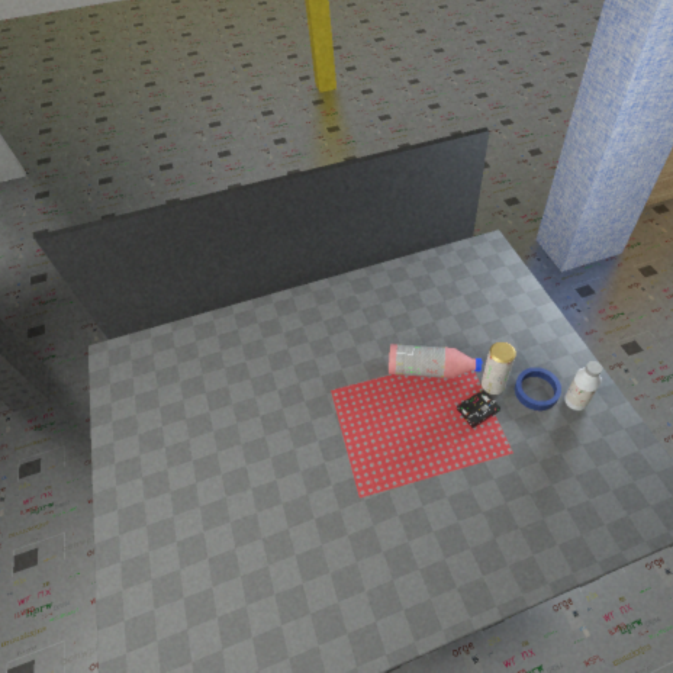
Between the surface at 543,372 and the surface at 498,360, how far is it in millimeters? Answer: 168 millimeters
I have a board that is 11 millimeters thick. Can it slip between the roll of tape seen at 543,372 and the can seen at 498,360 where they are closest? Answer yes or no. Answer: yes
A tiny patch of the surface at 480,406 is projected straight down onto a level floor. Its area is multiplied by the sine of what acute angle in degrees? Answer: 90 deg
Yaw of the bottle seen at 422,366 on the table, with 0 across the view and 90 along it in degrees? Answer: 8 deg
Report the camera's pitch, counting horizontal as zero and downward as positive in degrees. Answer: 53 deg
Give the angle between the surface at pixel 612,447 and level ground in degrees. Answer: 0 deg
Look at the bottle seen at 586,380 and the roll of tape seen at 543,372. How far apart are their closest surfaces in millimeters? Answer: 13 millimeters
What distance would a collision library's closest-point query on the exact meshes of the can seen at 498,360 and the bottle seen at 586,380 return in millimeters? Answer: 129 millimeters
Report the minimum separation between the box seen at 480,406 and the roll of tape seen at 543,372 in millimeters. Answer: 53 millimeters
